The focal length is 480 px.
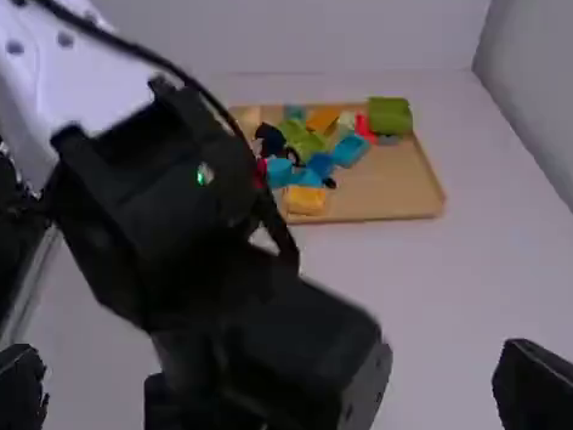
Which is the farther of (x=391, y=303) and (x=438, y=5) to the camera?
(x=438, y=5)

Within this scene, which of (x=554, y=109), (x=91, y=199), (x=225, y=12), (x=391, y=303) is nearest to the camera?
(x=91, y=199)

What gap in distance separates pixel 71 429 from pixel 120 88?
0.369 metres

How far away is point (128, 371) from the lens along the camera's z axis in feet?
1.540

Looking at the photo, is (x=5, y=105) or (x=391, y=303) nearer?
(x=5, y=105)

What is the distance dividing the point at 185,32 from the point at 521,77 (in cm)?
58.2

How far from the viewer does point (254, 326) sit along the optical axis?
7.64 inches

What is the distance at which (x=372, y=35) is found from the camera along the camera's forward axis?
2.827ft

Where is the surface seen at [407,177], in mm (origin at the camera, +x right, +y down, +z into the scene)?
(171, -53, 683)

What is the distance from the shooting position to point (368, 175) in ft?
2.247

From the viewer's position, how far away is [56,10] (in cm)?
17.6

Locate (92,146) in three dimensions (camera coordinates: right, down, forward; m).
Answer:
(-0.071, -0.025, 0.171)

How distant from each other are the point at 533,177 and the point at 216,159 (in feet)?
2.075

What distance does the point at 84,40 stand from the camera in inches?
7.11

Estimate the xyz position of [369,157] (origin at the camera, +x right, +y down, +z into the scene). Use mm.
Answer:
(124, -86, 714)

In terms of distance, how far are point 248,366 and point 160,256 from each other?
0.188 ft

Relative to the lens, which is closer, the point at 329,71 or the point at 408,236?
the point at 408,236

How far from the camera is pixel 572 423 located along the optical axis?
7.5 centimetres

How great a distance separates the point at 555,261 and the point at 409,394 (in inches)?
10.53

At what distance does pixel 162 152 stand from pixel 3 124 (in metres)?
0.062

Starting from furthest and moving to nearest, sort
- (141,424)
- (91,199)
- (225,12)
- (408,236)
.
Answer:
(225,12)
(408,236)
(141,424)
(91,199)

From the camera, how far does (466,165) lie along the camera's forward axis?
2.339 ft

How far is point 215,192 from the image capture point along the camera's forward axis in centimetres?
19.5
